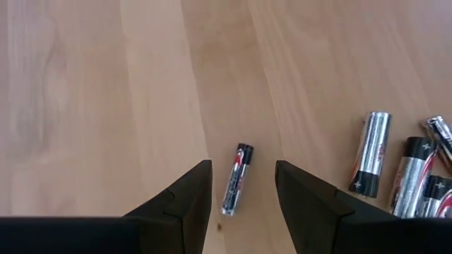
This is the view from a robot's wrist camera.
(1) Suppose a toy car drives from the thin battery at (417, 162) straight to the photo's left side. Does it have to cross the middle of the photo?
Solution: yes
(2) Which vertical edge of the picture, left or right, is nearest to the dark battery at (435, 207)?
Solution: right
